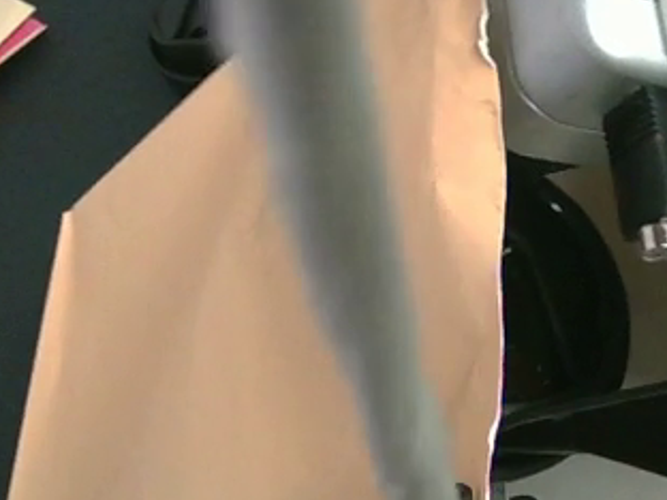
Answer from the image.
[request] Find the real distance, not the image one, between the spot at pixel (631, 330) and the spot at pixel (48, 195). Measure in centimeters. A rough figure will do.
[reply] 39 centimeters
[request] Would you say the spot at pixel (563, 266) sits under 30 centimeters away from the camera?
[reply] yes
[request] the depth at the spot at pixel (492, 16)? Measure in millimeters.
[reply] 97 millimeters
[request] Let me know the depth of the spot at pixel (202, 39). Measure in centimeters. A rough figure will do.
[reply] 47 centimeters
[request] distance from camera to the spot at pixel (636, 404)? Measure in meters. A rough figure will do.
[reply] 0.15 meters
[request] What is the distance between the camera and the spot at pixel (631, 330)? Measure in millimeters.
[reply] 182 millimeters
